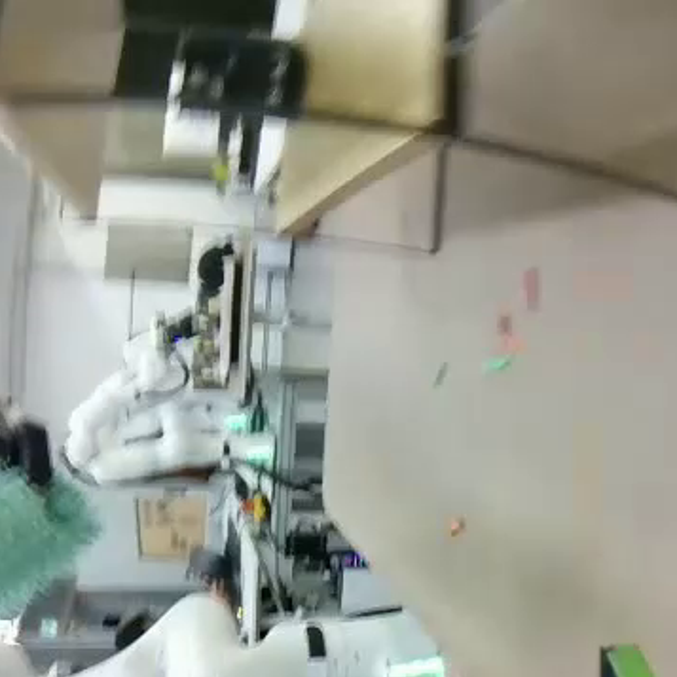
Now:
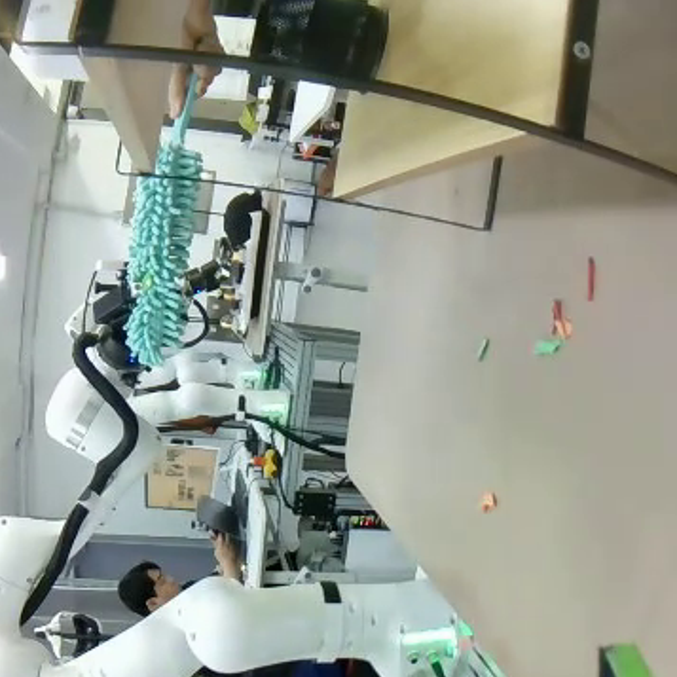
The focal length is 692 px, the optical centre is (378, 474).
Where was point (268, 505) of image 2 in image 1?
[260, 550]
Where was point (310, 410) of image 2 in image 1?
[295, 452]
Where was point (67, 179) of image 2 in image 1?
[46, 236]
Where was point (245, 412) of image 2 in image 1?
[230, 457]
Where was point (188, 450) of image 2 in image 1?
[178, 499]
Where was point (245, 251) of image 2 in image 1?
[220, 298]
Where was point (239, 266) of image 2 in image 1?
[216, 313]
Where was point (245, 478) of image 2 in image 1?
[236, 524]
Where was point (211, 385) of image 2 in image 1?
[196, 433]
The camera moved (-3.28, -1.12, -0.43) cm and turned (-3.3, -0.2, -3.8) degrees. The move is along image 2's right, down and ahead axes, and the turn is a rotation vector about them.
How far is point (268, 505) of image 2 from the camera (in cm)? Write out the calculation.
In image 1: (260, 550)
Lens distortion: small
Without the rotation = (260, 550) rotated by (3.3, 0.2, 3.8) degrees = (260, 502)
Parallax in x = 260 - 268 = -8 px, too small to triangulate
Depth by eye ≈ 222.6 cm
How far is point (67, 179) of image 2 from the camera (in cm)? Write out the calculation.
In image 1: (46, 236)
Lens distortion: too large to triangulate
Depth by eye ≈ 414.9 cm
